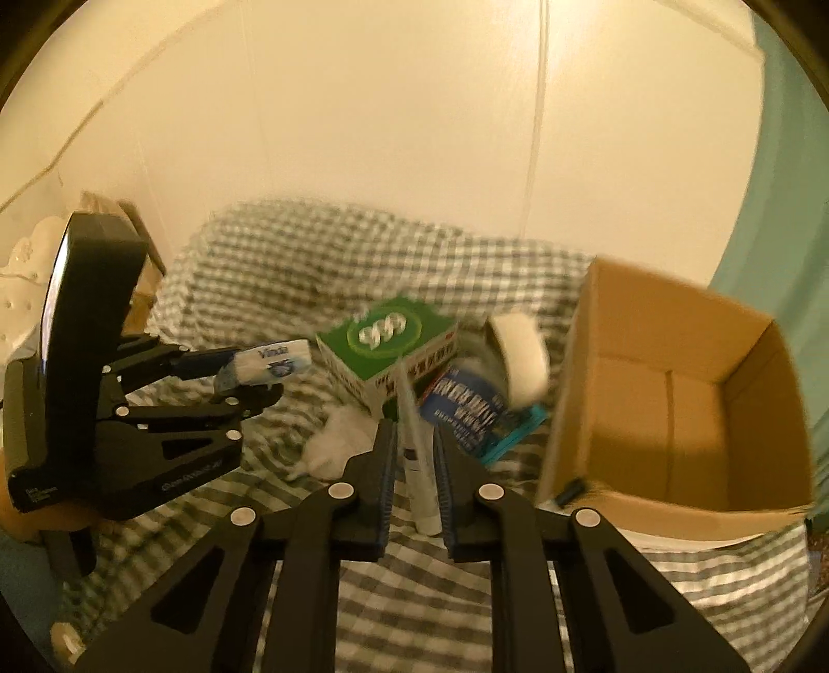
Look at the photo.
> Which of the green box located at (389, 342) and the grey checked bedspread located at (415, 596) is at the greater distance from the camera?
the green box
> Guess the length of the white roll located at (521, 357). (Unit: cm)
about 6.7 centimeters
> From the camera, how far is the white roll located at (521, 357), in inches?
about 8.3 inches
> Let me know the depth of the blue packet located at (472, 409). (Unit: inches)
about 8.5 inches
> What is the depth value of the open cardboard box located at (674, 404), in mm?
about 212 millimeters
